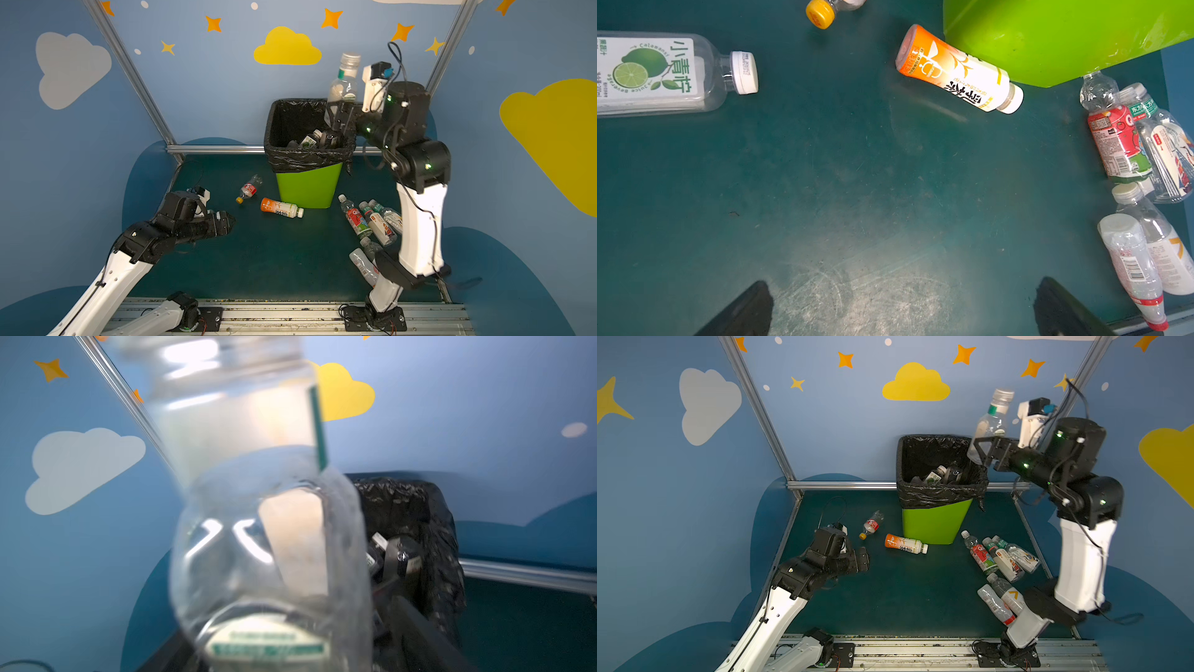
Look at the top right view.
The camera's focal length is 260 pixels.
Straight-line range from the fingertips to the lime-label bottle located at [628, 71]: 293 mm.
